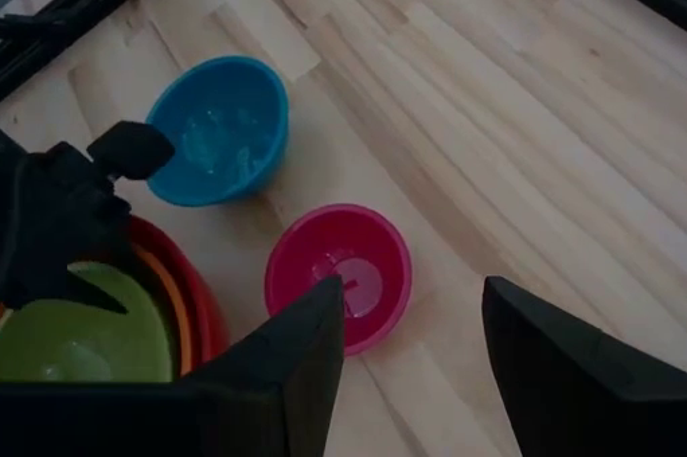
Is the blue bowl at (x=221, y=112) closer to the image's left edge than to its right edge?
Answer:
yes
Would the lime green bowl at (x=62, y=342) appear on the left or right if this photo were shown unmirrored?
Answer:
left
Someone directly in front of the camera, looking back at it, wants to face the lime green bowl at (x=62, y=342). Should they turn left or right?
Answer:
right
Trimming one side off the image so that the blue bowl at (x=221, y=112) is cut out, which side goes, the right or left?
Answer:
left
